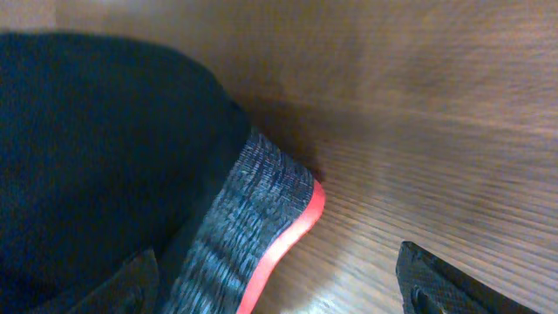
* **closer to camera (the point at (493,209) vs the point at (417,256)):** The point at (417,256)
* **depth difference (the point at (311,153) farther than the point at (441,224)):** 3.8 centimetres
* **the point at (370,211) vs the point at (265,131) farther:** The point at (265,131)
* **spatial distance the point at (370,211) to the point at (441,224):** 3.0 centimetres
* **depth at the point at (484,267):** 10.7 centimetres
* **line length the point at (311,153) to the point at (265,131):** 3.6 centimetres
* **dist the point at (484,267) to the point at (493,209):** 2.3 centimetres
